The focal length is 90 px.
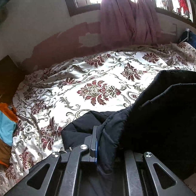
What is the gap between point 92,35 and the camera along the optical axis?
2.544 feet

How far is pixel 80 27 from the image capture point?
2.306ft

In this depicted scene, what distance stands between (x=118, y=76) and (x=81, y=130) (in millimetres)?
388

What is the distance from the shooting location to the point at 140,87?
0.430 m

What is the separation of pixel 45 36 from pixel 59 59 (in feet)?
1.122

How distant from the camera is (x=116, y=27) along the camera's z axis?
0.690 metres

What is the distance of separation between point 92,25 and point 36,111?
884mm

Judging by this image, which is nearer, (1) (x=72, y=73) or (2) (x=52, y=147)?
(2) (x=52, y=147)

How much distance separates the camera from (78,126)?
0.257 metres

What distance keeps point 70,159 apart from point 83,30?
0.991 metres

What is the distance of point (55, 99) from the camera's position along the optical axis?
0.485 metres

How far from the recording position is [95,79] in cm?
47.5

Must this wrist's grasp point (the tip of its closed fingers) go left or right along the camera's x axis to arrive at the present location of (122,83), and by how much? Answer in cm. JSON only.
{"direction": "right", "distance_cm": 12.1}

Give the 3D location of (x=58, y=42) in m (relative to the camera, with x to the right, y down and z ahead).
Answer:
(-0.416, -0.594, 0.777)

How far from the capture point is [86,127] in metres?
0.248

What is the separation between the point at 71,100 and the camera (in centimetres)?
40.3

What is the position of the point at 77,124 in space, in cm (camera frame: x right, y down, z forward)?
(-6.1, 7.8, 26.1)

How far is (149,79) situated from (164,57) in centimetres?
43.4

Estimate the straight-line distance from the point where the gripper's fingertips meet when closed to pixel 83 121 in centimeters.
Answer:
14.7

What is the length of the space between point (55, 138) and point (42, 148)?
9.9 centimetres

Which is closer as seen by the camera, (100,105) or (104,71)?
(100,105)

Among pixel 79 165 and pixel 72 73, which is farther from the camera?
pixel 72 73

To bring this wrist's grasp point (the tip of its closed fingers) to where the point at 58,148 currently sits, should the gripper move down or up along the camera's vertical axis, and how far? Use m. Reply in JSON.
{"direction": "down", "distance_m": 0.127}

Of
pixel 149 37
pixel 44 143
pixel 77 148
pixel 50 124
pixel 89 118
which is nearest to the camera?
pixel 77 148

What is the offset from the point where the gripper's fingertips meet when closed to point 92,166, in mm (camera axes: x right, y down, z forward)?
(-9, 12, -67)

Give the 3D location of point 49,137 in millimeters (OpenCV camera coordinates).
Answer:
(-215, 172, 344)

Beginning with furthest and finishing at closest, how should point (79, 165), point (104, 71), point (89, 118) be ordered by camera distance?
point (104, 71) → point (89, 118) → point (79, 165)
